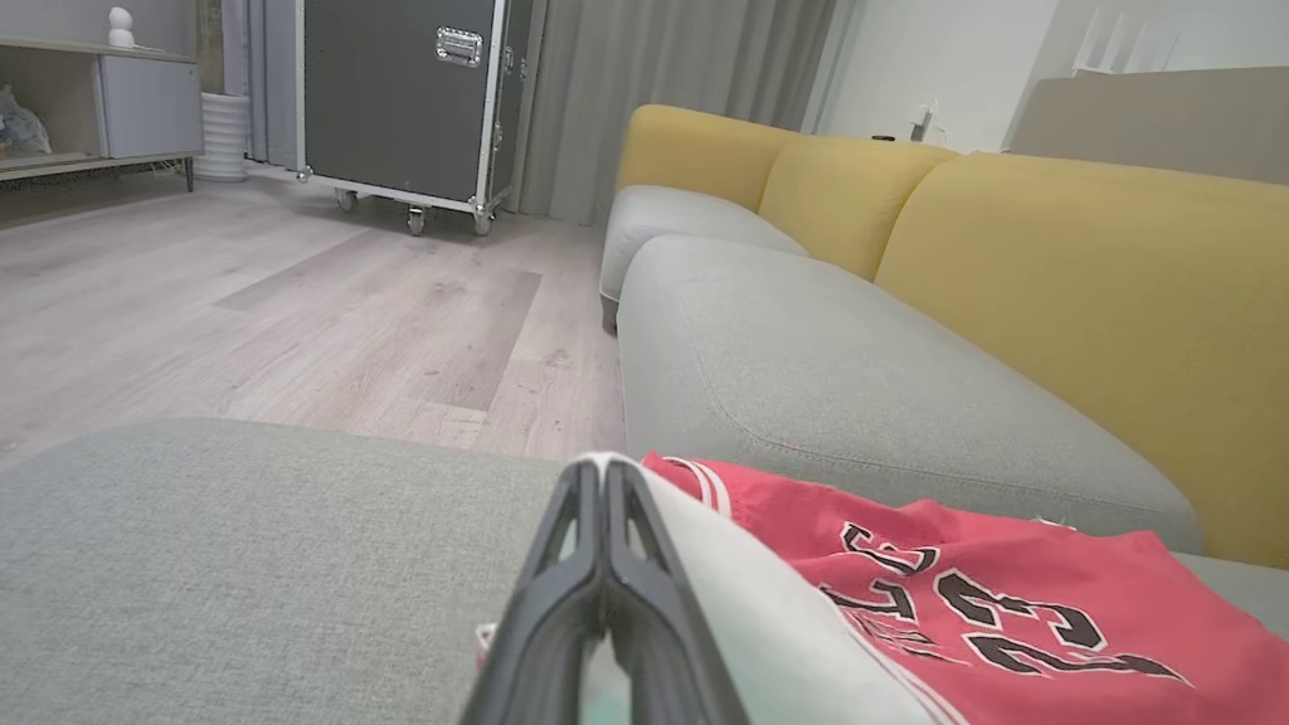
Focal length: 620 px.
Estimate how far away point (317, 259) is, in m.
1.923
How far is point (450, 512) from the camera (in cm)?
31.4
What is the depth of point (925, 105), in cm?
203.1
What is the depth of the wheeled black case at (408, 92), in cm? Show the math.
Physical size ~ 73.2 cm
Edge pixels: (303, 91), (505, 94)
Size in pixels = sqrt((505 - 303)**2 + (94 - 91)**2) = 202 px
Distance from the camera = focal length * physical size / size in pixels = 620 * 73.2 / 202 = 224.7 cm
